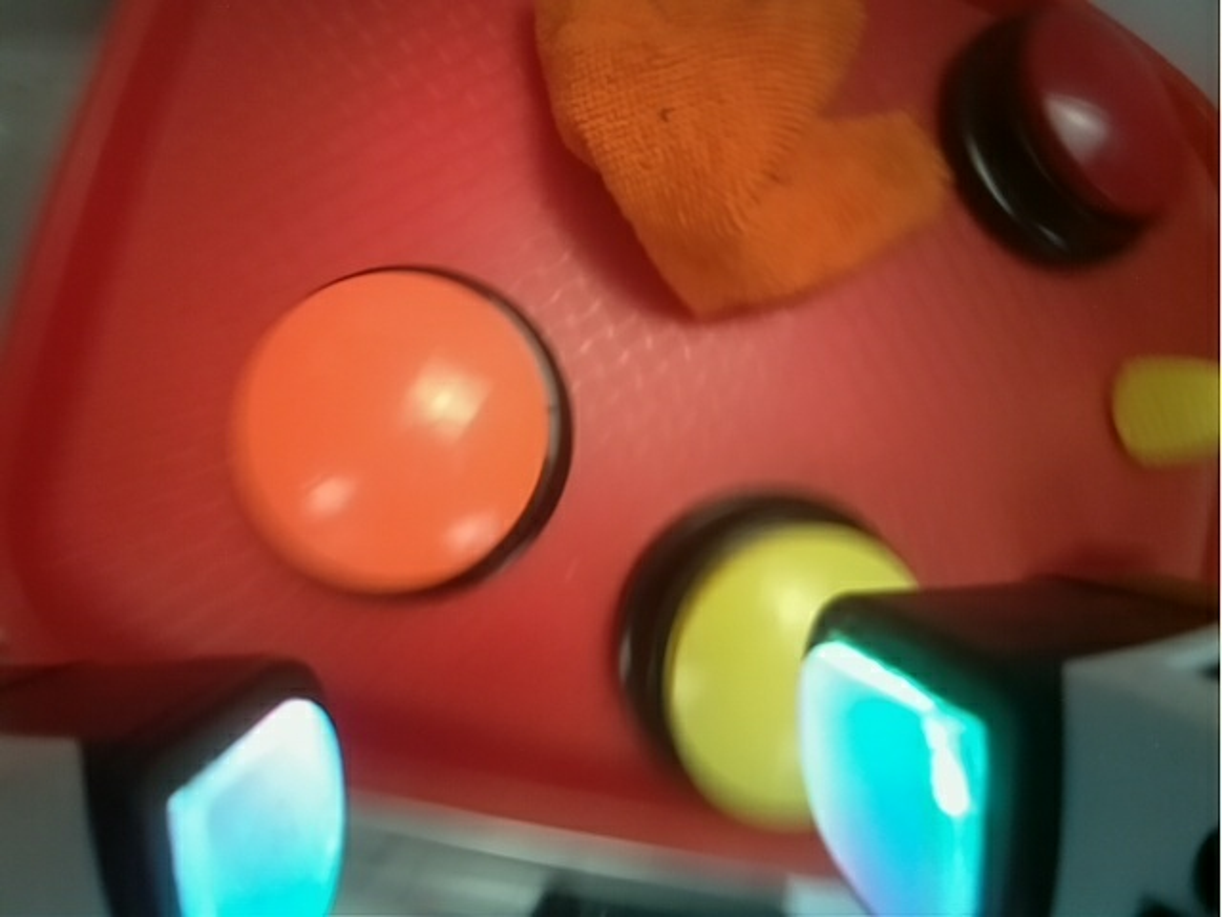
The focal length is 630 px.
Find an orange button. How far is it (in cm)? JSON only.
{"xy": [401, 419], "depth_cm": 13.6}
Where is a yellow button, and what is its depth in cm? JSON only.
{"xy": [745, 621], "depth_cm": 14.6}
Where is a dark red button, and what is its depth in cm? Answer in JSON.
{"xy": [1096, 106], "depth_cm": 16.5}
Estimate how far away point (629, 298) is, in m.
0.176
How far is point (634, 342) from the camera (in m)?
0.177
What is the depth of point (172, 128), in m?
0.164
